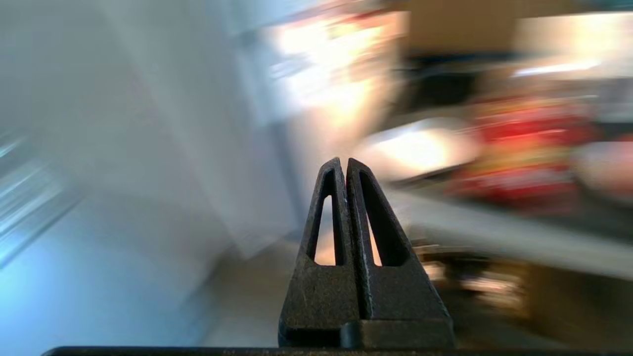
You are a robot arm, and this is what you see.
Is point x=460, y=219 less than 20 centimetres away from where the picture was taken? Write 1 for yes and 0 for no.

0

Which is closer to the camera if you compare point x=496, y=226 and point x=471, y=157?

Point x=496, y=226.

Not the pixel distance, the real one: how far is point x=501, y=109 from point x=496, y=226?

22.4 centimetres.

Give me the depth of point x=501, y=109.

50.3 centimetres.

